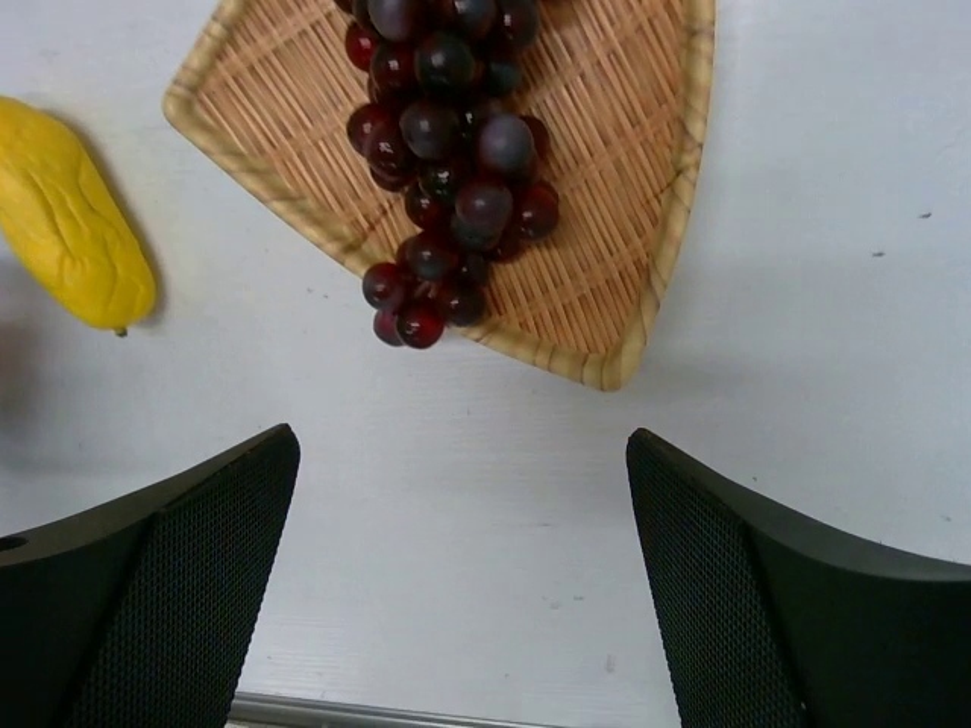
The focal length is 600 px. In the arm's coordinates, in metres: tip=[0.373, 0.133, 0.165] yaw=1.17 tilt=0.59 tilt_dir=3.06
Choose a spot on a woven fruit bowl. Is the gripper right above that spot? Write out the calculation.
Woven fruit bowl: at (615, 182)
Where the gripper would land: (523, 334)
Error right in the picture ≈ 0.032 m
Error up in the picture ≈ 0.059 m
Picture right, in the arm's axes = (cos(yaw), sin(yaw)) = (cos(1.17), sin(1.17)) = (0.390, 0.921)
Picture up, in the arm's axes = (-sin(yaw), cos(yaw)) = (-0.921, 0.390)
Move = error right · picture right + error up · picture up = 0.032 · (0.390, 0.921) + 0.059 · (-0.921, 0.390) = (-0.042, 0.052) m
Target = tip + move = (0.373, 0.133) + (-0.042, 0.052) = (0.331, 0.185) m
Distance to move = √((-0.042)² + 0.052²) = 0.067 m
Lined up (within 0.02 m)? 0.067 ≥ 0.02, so no
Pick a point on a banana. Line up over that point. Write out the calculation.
Banana: at (69, 220)
Where the gripper would land: (523, 334)
Error right in the picture ≈ -0.225 m
Error up in the picture ≈ 0.041 m
Picture right, in the arm's axes = (cos(yaw), sin(yaw)) = (cos(1.17), sin(1.17)) = (0.390, 0.921)
Picture up, in the arm's axes = (-sin(yaw), cos(yaw)) = (-0.921, 0.390)
Move = error right · picture right + error up · picture up = -0.225 · (0.390, 0.921) + 0.041 · (-0.921, 0.390) = (-0.126, -0.191) m
Target = tip + move = (0.373, 0.133) + (-0.126, -0.191) = (0.247, -0.058) m
Distance to move = √((-0.126)² + (-0.191)²) = 0.229 m
Already lined up (within 0.02 m)? 0.229 ≥ 0.02, so no
